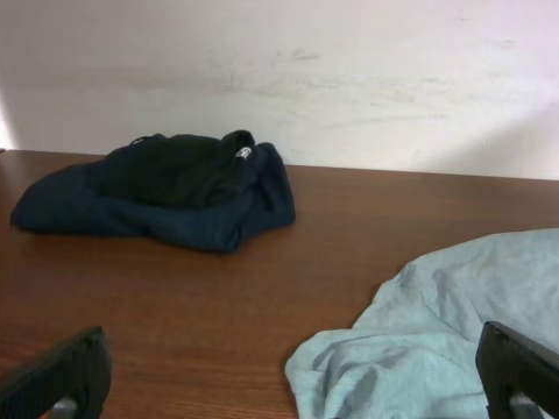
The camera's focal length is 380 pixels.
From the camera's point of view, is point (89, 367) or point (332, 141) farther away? It's point (332, 141).
